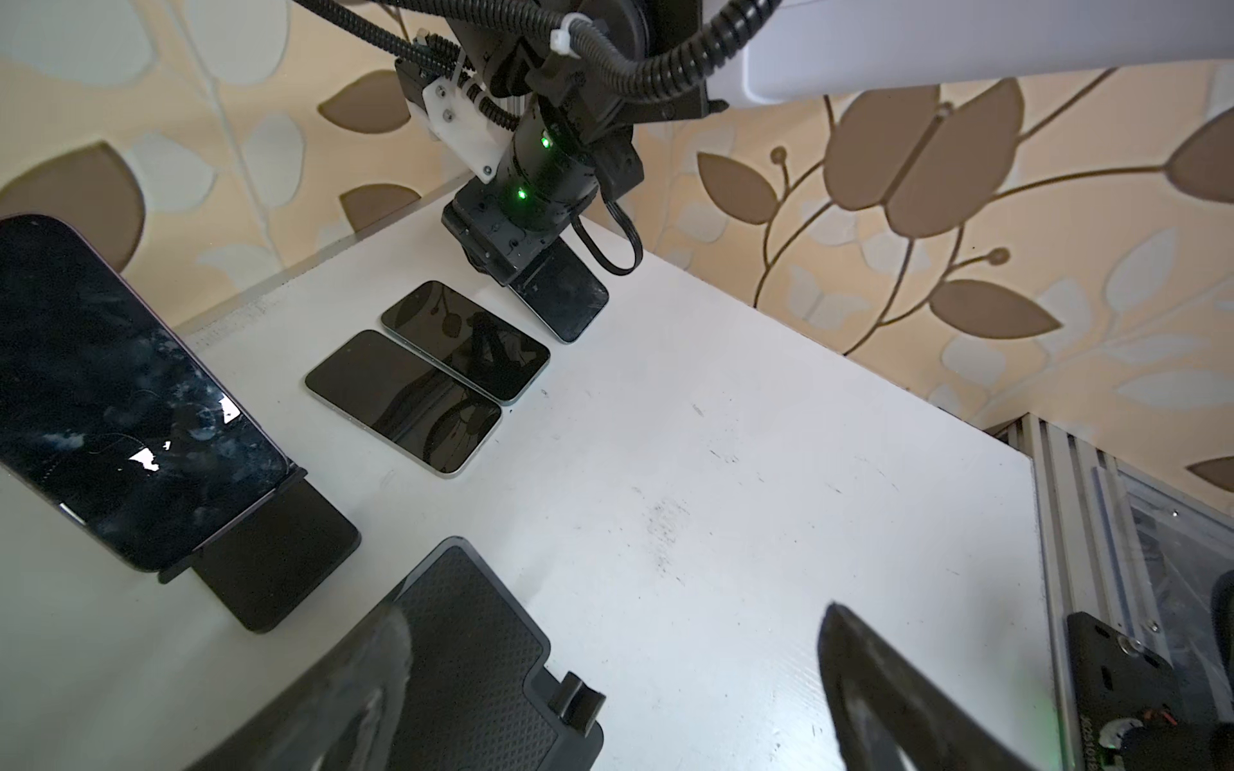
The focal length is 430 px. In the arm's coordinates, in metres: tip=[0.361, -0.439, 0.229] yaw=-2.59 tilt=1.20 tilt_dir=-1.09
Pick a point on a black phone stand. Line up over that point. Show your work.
Black phone stand: at (263, 566)
Spot straight below the gripper: (566, 710)
Offset right in the picture ≈ -0.185 m
Offset up in the picture ≈ 0.077 m
Picture right, in the arm's axes = (cos(yaw), sin(yaw)) = (cos(-2.59), sin(-2.59)) = (-0.852, -0.524)
Picture up, in the arm's axes = (-sin(yaw), cos(yaw)) = (0.524, -0.852)
Move = offset right * picture right + offset up * picture up = -0.185 * (-0.852, -0.524) + 0.077 * (0.524, -0.852) = (0.198, 0.031) m
Goal = tip + move = (0.361, -0.439) + (0.198, 0.031) = (0.559, -0.408) m
Distance to move = sqrt(0.198^2 + 0.031^2) = 0.200 m
Lined up before moving (within 0.02 m)? 0.200 >= 0.02, so no
